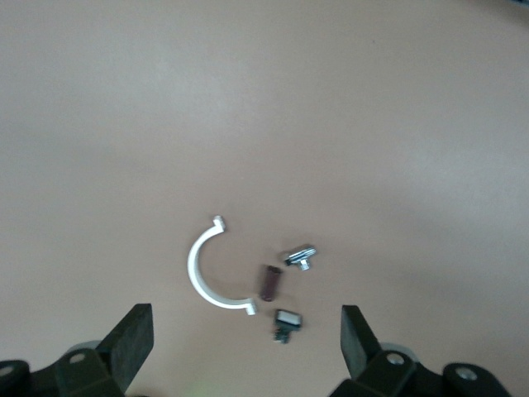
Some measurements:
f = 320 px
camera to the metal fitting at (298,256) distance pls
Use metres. 0.586
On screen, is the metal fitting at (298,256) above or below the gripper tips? above
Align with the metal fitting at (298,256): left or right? right
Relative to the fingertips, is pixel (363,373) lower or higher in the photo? lower
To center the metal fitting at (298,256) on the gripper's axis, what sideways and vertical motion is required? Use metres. 0.067 right, 0.074 down
